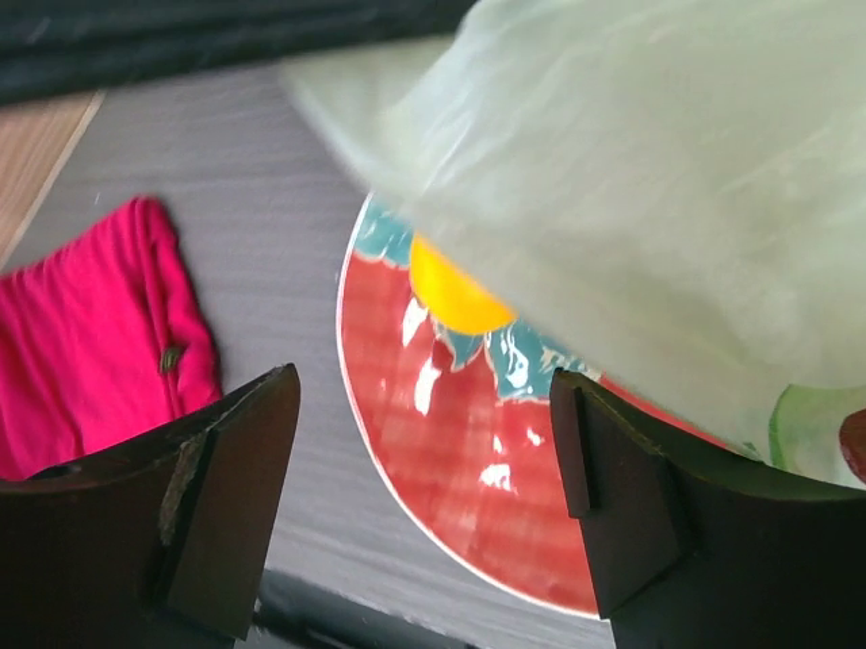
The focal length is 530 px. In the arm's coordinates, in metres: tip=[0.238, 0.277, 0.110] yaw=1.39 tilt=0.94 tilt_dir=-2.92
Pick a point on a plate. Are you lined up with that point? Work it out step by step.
Plate: at (452, 413)
Where the gripper would land, going straight down: (520, 360)
Offset right in the image ≈ -0.030 m
Offset up in the image ≈ -0.025 m
Image right, in the arm's axes = (cos(yaw), sin(yaw)) = (cos(1.39), sin(1.39)) = (0.180, 0.984)
Image up, in the arm's axes = (-sin(yaw), cos(yaw)) = (-0.984, 0.180)
Move = offset right × image right + offset up × image up = -0.030 × (0.180, 0.984) + (-0.025) × (-0.984, 0.180) = (0.019, -0.034) m
Goal = tip + move = (0.238, 0.277) + (0.019, -0.034) = (0.257, 0.243) m
Distance to move = √(0.019² + (-0.034)²) = 0.039 m
Lined up (within 0.02 m)? 0.039 ≥ 0.02, so no
